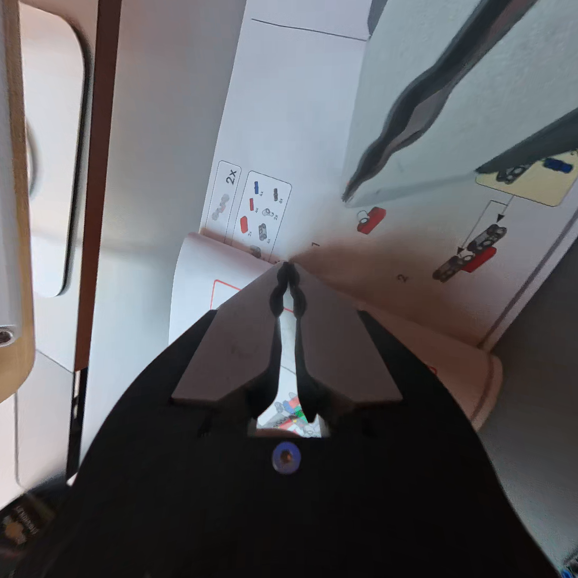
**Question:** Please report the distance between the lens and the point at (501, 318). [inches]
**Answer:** 5.0 inches

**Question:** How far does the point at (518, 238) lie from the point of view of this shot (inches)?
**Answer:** 4.6 inches

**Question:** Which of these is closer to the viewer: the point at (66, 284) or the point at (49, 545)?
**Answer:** the point at (49, 545)

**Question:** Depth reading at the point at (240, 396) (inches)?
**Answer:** 2.6 inches

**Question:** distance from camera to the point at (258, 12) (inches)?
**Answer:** 5.1 inches

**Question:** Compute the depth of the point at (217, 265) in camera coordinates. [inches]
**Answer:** 5.9 inches

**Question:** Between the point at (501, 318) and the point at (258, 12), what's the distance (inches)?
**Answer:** 8.2 inches

